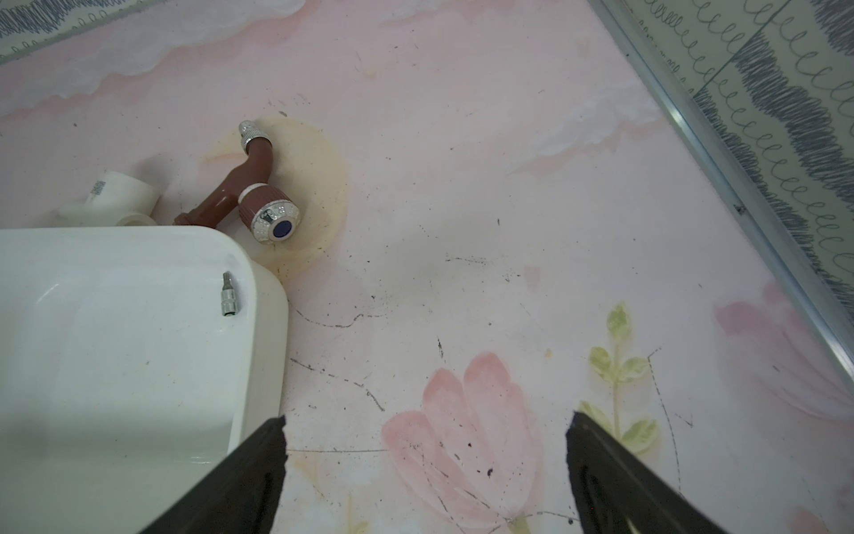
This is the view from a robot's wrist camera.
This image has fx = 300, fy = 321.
Operator: find the forward offset of the brown tap fitting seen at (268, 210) from the fingertips along the gripper's axis
Robot: 5.8 inches
Operator: The brown tap fitting on the left side of the tool?
Robot: yes
Operator: wrist view, how much up or down to line the jaws with the brown tap fitting?
Robot: 0.8 inches up
